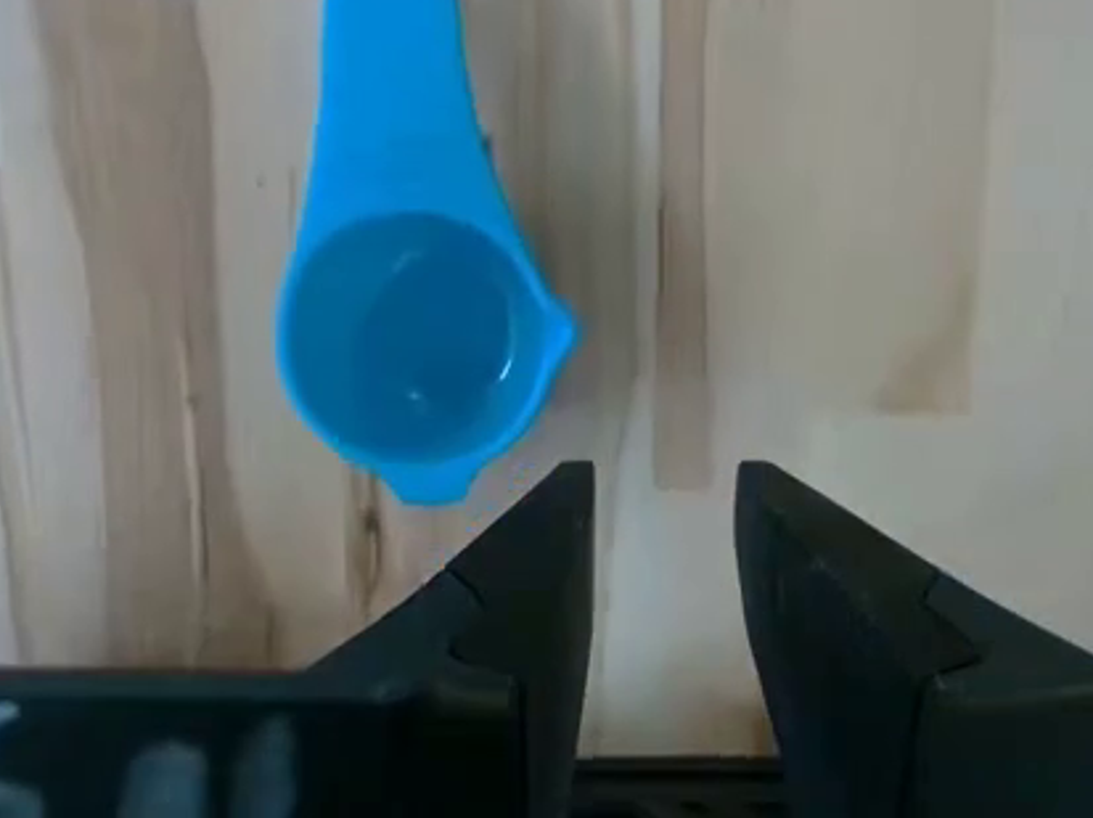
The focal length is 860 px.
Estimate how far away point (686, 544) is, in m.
0.25
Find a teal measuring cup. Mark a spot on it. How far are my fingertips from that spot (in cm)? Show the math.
Where the fingertips would meet: at (677, 504), depth ≈ 11.0 cm
Teal measuring cup: at (408, 348), depth ≈ 22.4 cm
Forward = object depth − fingertip depth = 22.4 − 11.0 = 11.4 cm
Right of the fingertips ≈ -6.0 cm
Down from the fingertips ≈ -2.1 cm
Distance = √(forward² + right² + down²) = √(11.4² + (-6.0)² + (-2.1)²) = 13.1 cm
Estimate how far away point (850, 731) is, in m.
0.07
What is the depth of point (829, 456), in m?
0.25
